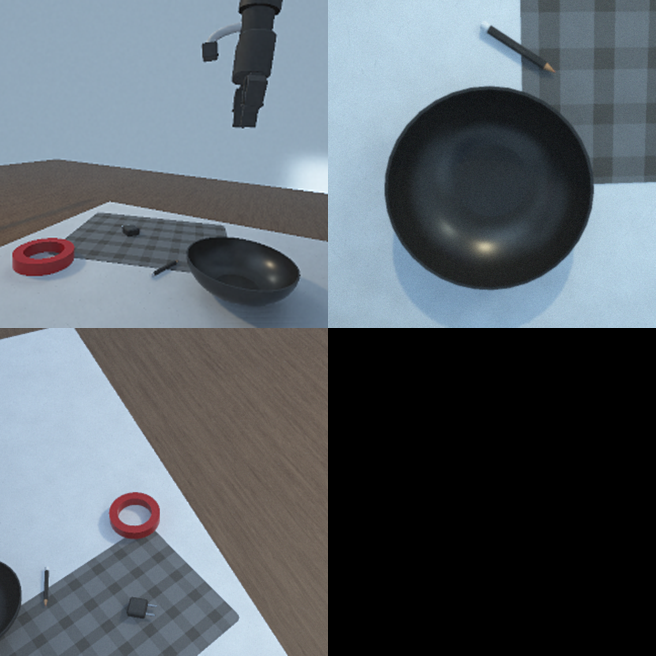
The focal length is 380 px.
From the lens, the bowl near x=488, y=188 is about 404 mm away.
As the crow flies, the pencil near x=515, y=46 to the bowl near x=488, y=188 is 149 mm.
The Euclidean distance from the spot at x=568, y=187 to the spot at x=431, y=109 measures 156 mm.
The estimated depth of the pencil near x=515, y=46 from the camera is 376 mm.
